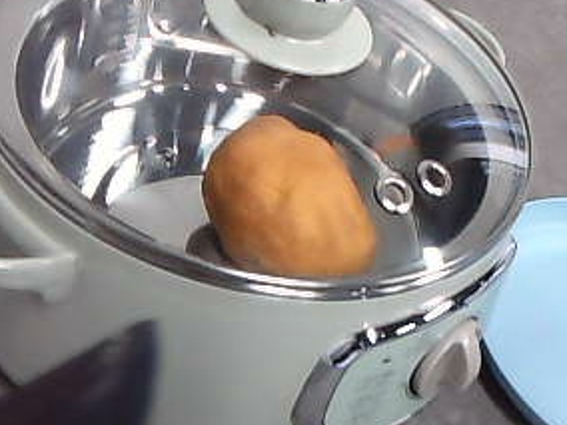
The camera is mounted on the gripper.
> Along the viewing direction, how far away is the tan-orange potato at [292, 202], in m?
0.391 m
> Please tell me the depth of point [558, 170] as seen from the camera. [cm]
62.6 cm
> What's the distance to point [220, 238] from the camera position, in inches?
16.7 in
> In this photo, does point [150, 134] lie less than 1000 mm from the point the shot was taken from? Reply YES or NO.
YES
